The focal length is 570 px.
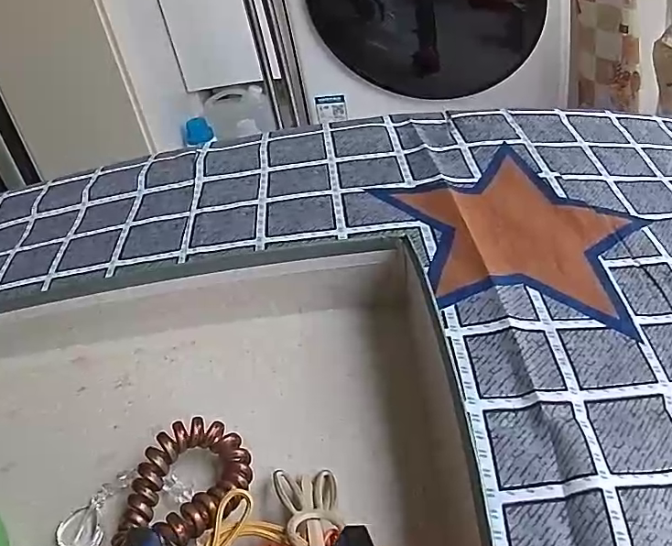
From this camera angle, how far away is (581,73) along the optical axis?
1.185 meters

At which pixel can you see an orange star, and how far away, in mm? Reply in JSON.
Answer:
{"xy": [518, 234], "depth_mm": 284}

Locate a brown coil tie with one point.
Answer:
(199, 478)

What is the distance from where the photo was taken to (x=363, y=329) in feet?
0.783

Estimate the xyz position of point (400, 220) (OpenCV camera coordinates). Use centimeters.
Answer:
(3.5, -2.9, 30.1)

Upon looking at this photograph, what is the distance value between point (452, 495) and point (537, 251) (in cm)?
15.1

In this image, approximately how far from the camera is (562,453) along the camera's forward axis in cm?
18.4

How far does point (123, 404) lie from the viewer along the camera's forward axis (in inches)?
8.62

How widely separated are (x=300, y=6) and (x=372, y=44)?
165 mm

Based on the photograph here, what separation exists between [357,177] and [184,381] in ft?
0.565

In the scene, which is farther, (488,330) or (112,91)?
(112,91)

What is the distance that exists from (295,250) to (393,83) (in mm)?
1050

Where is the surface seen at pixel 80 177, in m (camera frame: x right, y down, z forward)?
(-0.189, -0.080, 0.396)

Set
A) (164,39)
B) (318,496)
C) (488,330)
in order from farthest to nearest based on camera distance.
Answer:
(164,39)
(488,330)
(318,496)

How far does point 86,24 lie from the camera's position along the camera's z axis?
838 millimetres

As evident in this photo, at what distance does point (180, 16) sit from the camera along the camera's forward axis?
1136 millimetres

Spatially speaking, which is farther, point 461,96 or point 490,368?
point 461,96

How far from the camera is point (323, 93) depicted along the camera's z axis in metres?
1.217

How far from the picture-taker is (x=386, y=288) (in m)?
0.243

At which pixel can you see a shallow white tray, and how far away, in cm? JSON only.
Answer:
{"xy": [166, 346], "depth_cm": 24.2}
